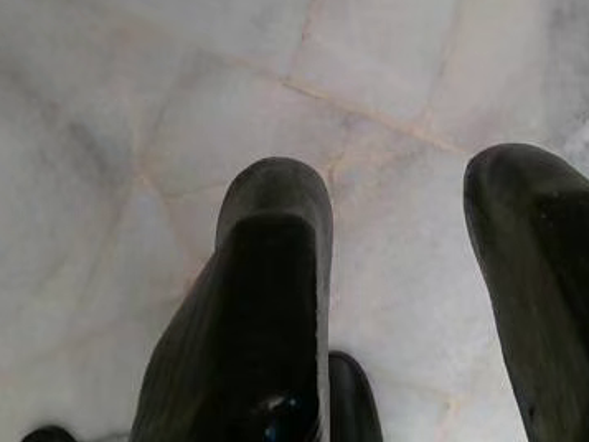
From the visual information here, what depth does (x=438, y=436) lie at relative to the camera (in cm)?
64.6

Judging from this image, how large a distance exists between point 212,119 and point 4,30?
0.27m

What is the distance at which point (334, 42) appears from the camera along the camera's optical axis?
68.2 cm

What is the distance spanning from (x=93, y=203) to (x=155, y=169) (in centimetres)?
7.6

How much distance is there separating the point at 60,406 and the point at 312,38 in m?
0.46

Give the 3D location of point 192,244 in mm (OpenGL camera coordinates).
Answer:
(-104, -24, -691)

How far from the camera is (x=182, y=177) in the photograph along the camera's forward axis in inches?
27.47

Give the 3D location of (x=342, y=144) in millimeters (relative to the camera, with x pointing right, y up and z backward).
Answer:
(49, 78, -674)

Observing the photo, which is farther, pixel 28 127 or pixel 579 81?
pixel 28 127

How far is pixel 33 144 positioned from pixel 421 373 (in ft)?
1.55

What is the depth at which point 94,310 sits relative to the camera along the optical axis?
704 millimetres

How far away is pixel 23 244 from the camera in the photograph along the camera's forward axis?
2.369 feet

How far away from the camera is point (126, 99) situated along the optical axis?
28.10 inches

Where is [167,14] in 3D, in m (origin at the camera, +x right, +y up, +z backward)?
(-0.137, 0.224, -0.714)

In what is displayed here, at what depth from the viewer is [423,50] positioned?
0.67 m

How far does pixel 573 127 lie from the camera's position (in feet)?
2.11

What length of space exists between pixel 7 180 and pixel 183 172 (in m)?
0.20

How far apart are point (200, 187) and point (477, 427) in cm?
36.2

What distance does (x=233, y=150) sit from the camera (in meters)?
0.69

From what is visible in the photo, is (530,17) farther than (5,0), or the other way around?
(5,0)
